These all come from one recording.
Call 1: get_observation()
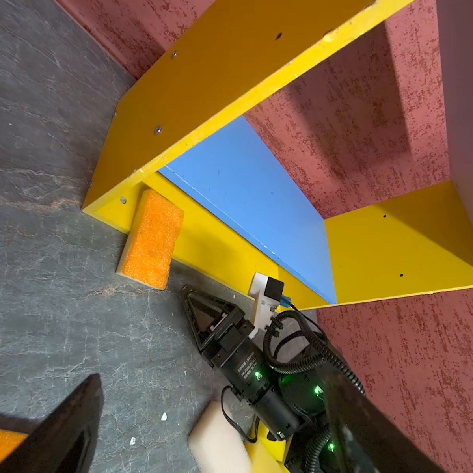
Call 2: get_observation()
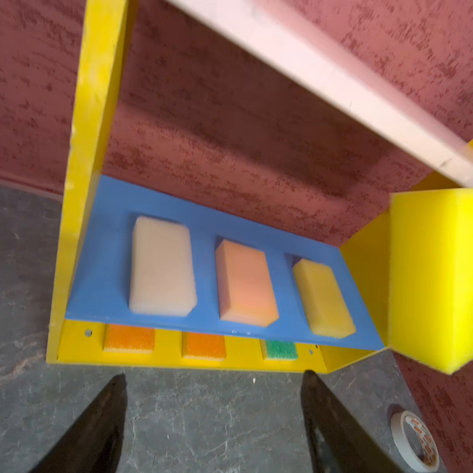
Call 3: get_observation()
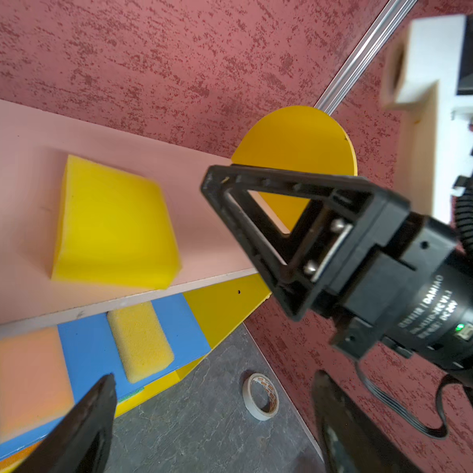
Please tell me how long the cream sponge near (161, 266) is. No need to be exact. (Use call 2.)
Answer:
Around 11 cm long.
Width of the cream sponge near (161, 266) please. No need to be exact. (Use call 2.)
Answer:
Roughly 7 cm.
